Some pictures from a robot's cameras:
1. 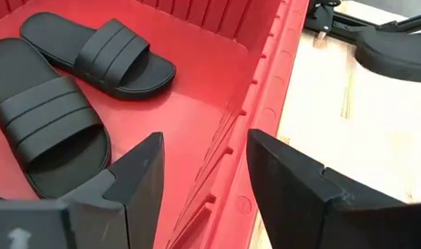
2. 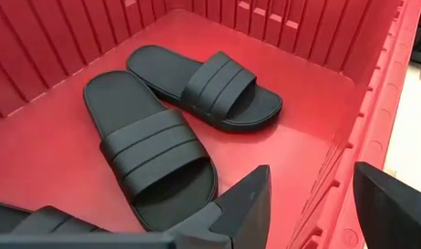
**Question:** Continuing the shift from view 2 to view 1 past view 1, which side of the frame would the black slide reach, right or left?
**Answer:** left

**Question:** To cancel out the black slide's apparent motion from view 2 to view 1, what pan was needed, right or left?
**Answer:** left

